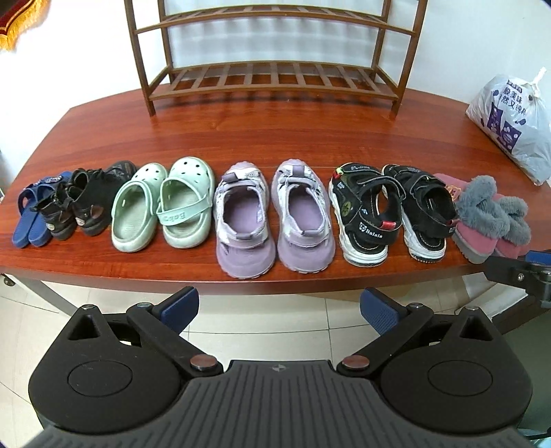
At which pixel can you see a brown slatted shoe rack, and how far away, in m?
[275,72], 0.642 m

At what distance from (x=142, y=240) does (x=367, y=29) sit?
33.44 inches

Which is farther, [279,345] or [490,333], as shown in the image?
[279,345]

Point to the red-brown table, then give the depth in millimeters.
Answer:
[275,131], 544 millimeters

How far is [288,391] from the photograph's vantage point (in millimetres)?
51

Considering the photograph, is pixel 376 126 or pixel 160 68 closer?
pixel 376 126

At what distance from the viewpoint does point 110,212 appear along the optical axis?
37.3cm

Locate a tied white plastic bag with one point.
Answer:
[513,120]

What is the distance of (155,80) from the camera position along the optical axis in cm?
58.0

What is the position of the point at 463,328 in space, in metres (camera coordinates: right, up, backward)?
(0.066, -0.037, -0.071)

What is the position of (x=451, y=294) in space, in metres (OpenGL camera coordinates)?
(0.909, -0.363, -1.130)

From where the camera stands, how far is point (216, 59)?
69.2cm

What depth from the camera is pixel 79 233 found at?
0.365m

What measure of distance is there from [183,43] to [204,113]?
0.318m

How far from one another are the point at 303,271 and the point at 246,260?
0.074 m

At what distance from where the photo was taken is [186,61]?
0.677 m

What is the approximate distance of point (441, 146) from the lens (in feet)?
1.842

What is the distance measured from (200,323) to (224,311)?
0.123 m

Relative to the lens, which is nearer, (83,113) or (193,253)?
(193,253)

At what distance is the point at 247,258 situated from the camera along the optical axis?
320 millimetres
